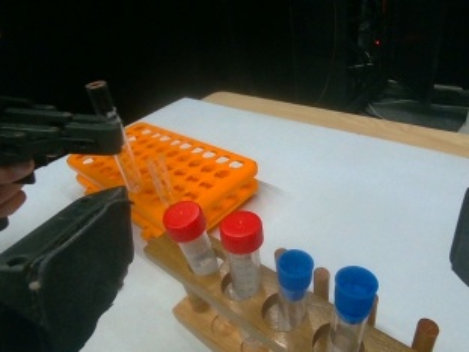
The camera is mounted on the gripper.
Q1. In terms of distance to the camera, which is greater: the red cap at x=240, y=225 or the orange rack?
A1. the orange rack

Q2. How far apart, point to point, are the red cap at x=240, y=225 and the orange rack at x=202, y=174 (inches)?
A2. approx. 8 inches

Q3. How far is the blue-capped tube at x=356, y=281 from me, looking through this camera (inches)?
A3. approx. 5 inches

